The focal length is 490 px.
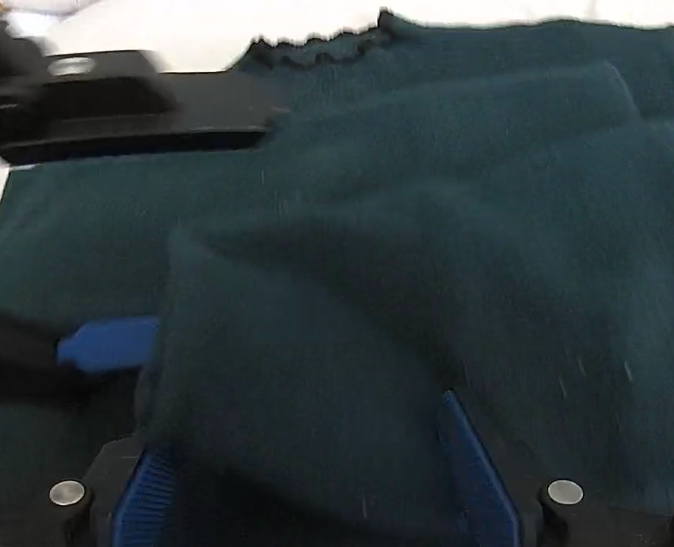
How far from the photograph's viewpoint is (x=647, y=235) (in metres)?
0.146

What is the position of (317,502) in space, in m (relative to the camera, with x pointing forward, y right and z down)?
(0.121, -0.005, 0.061)

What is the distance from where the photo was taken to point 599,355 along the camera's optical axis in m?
0.128

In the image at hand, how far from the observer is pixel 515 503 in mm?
78

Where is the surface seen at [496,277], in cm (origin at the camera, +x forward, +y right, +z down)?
(14.5, 4.9, 0.1)

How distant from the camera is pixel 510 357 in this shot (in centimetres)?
13.3

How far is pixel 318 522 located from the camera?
124 millimetres

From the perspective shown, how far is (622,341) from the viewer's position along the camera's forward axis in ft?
0.422

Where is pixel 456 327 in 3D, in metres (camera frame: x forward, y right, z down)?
(0.140, 0.035, 0.016)

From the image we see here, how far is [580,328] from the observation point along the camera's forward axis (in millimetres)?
134

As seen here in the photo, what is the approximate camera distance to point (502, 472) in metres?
0.088

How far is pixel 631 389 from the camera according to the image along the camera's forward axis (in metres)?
0.122

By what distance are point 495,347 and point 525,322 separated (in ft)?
0.041
